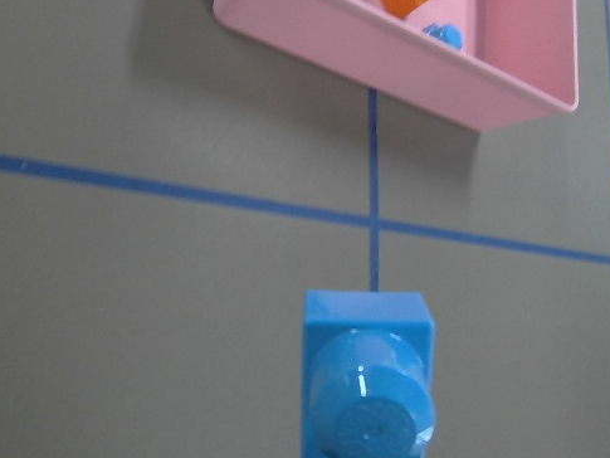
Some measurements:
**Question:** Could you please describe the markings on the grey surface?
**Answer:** Blue lines that cross

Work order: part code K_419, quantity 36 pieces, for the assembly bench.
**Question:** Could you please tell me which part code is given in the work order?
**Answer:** The part code is K_419.

**Question:** Could you estimate how far point (x=24, y=298) is from the camera? I need it in mm. Roughly is fine.
**Answer:** 352

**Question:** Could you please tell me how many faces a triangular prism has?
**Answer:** Five faces

**Question:** For the spot @ (x=366, y=389) and point (x=35, y=442), whose distance to the camera is larger?
**Answer:** point (x=35, y=442)

**Question:** Give me the range from the camera to the pink box @ (x=396, y=66). I need it in mm. Roughly is fine.
**Answer:** 470

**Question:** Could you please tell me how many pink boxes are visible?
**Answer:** There is one pink box.

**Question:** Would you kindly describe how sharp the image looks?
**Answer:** Slightly blurry and soft

